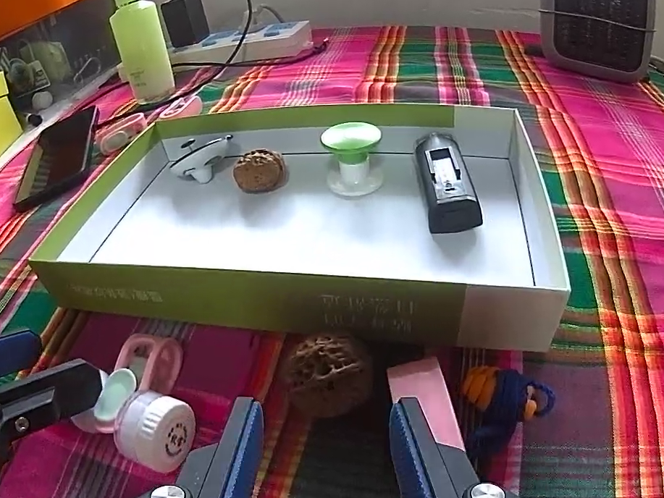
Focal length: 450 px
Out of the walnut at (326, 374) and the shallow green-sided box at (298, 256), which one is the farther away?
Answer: the shallow green-sided box
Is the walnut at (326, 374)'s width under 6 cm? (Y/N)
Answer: Y
